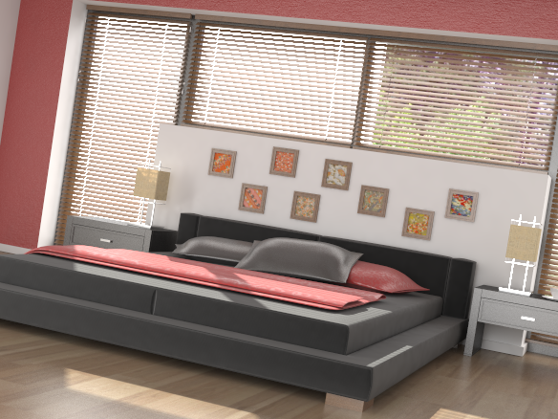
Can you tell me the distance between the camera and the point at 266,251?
5.29m

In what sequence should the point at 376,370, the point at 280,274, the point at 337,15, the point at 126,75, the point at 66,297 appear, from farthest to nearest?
the point at 126,75, the point at 337,15, the point at 280,274, the point at 66,297, the point at 376,370

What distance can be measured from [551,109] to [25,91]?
4175 mm

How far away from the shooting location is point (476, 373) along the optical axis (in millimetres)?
4569

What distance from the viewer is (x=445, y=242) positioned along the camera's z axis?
5662 mm

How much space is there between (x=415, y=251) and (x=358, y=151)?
833mm

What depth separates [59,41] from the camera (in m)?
6.99

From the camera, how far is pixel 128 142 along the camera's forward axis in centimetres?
700

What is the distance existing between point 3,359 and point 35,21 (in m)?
4.34

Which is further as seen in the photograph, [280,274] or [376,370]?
[280,274]

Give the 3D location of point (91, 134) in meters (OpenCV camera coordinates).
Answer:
(-1.53, -0.61, 7.07)

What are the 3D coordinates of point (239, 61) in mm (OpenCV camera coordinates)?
(-304, -1148, 6661)

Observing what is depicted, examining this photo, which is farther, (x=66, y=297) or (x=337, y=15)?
(x=337, y=15)

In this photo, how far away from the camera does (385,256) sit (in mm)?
5622

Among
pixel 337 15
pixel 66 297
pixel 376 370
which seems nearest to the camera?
pixel 376 370

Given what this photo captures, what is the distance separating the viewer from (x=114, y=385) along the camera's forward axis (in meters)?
3.24

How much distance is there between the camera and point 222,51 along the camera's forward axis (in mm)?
6721

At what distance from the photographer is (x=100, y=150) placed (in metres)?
7.01

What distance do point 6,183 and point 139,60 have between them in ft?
4.90

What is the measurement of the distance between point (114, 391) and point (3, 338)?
0.89 meters

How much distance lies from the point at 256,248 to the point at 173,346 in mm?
1793

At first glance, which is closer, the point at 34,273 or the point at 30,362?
the point at 30,362

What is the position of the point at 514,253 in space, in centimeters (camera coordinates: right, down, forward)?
(147, 28, 520)
